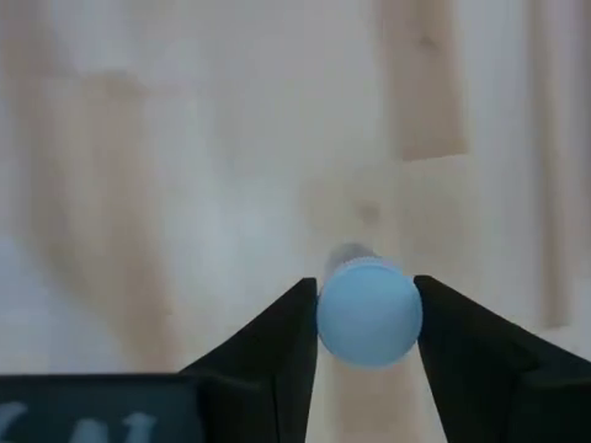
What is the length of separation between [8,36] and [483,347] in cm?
27.6

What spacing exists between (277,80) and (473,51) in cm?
10.0

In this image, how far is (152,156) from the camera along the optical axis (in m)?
0.222

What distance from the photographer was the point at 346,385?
0.712 ft

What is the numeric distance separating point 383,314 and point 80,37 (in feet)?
0.731

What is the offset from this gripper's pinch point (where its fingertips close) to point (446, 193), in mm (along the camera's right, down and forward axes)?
(59, -34, 92)

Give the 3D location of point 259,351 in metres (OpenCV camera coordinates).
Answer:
(-0.006, 0.021, 0.066)

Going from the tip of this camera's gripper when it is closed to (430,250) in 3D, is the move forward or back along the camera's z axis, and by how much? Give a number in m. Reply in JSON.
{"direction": "forward", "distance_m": 0.096}

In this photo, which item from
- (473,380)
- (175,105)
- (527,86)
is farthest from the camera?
(175,105)

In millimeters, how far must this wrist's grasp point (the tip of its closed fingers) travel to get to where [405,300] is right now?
19

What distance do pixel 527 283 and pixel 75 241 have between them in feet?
0.810

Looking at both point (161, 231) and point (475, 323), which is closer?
point (475, 323)

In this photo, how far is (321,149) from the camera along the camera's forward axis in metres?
0.208

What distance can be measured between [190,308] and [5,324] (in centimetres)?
11.2

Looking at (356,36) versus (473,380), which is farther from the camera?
(356,36)

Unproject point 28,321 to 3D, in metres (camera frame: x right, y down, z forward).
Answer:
(-0.152, 0.058, 0.239)

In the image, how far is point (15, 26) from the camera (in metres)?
0.226

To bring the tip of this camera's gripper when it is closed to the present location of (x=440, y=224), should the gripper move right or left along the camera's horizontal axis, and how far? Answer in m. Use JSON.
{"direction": "right", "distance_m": 0.056}

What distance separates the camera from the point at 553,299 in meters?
0.197

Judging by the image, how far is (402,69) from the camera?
0.198m

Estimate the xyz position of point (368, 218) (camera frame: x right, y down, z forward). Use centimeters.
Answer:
(3.9, -0.2, 20.7)

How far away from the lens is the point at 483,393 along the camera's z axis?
6.4cm

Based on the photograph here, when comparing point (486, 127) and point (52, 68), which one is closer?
point (486, 127)

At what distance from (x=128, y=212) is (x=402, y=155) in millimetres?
151

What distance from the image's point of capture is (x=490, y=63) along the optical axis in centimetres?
19.2

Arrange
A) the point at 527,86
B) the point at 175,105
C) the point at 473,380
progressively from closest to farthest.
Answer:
the point at 473,380, the point at 527,86, the point at 175,105

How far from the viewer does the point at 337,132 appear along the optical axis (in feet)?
0.675
